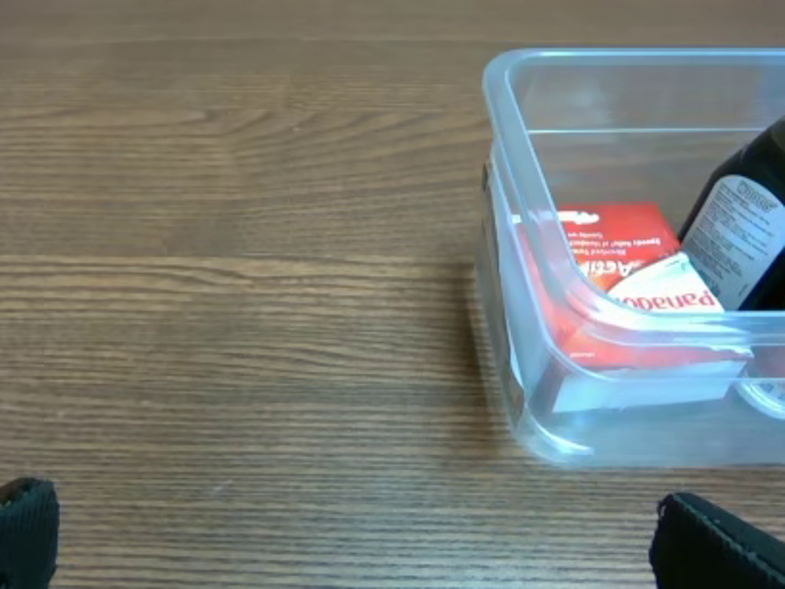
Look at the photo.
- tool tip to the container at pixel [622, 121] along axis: 190 millimetres
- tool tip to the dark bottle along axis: 148 millimetres
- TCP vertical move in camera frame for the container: up
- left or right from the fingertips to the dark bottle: right
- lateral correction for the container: right
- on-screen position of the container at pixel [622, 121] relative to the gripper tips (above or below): above
